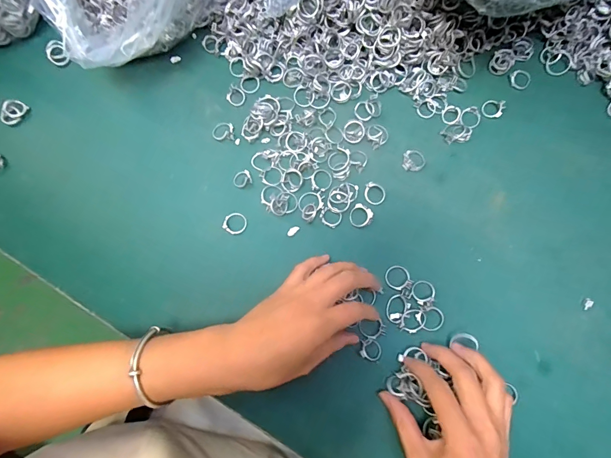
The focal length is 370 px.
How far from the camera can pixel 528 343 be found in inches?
12.72

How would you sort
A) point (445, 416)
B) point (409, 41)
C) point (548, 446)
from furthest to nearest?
point (409, 41)
point (548, 446)
point (445, 416)

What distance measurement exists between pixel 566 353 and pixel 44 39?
2.029ft

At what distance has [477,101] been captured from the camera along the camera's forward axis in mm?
376

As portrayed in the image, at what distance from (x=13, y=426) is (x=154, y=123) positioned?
0.28m

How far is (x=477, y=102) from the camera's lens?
14.81 inches

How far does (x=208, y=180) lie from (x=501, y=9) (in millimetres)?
305

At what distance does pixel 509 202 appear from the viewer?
351 mm

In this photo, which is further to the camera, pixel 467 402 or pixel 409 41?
pixel 409 41

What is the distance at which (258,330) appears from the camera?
0.28 meters

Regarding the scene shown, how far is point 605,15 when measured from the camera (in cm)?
36.0

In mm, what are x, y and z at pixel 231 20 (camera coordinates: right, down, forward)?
(-79, -222, 391)

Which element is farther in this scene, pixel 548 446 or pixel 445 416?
pixel 548 446

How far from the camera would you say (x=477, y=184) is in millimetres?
358

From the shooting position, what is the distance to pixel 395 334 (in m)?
0.32

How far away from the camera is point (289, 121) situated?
374 mm

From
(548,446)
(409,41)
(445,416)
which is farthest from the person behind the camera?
(409,41)

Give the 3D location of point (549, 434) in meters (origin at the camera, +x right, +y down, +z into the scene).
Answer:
(0.203, 0.171, 0.305)

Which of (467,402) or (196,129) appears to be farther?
(196,129)

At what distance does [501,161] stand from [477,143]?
2.9cm

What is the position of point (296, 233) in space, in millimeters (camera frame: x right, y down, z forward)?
(-8, 5, 353)

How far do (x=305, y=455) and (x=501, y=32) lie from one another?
454 mm

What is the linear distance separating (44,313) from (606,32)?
131.6 centimetres
